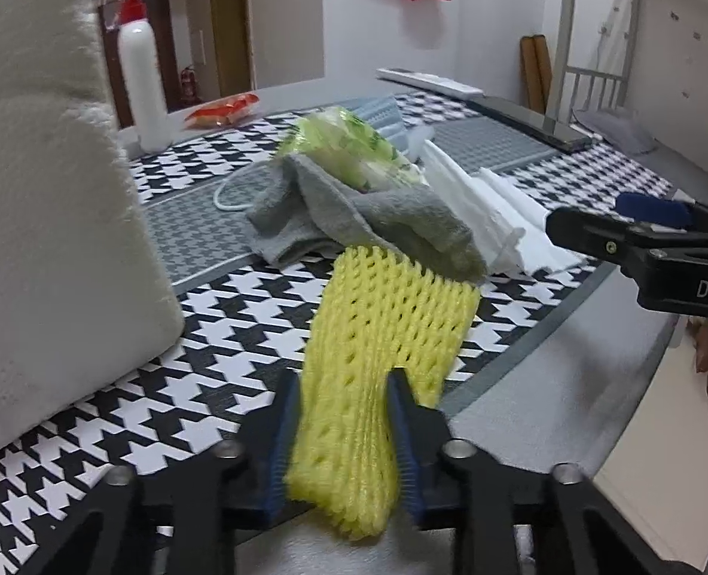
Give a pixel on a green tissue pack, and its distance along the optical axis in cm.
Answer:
(345, 143), 19.6 cm

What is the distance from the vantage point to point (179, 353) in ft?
0.486

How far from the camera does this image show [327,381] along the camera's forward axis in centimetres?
11.9

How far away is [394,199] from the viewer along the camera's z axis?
16.5 cm

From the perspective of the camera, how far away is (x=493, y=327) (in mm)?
162

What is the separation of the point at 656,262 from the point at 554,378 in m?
0.071

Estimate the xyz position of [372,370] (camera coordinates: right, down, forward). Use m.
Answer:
(0.006, 0.029, 0.124)

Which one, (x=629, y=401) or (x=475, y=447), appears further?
(x=629, y=401)

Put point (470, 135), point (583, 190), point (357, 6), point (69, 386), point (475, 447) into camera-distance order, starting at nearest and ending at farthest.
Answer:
1. point (475, 447)
2. point (69, 386)
3. point (583, 190)
4. point (470, 135)
5. point (357, 6)

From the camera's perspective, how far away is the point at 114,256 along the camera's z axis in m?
0.108

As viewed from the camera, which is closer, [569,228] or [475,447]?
[475,447]

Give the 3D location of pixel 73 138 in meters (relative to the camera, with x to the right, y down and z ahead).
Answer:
(-0.082, -0.044, 0.078)

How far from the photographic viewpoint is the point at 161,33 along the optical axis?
8.362ft

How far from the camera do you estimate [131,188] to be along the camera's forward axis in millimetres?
104

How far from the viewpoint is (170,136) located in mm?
331

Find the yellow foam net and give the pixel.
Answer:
[387, 323]

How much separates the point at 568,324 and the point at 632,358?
0.041 metres

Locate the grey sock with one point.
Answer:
(369, 221)

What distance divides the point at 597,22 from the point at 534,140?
2.126 metres

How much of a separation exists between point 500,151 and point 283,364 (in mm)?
294
